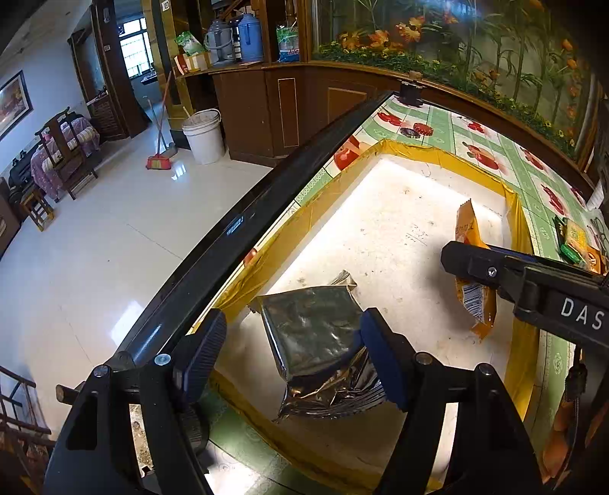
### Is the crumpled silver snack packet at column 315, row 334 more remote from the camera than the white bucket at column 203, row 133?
no

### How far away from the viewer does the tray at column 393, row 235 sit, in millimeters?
~194mm

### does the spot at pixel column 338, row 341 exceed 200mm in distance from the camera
no

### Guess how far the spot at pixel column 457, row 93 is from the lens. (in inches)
~29.5in

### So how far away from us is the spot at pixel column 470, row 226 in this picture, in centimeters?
~11.0cm

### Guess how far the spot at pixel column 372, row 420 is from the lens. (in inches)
~4.2in

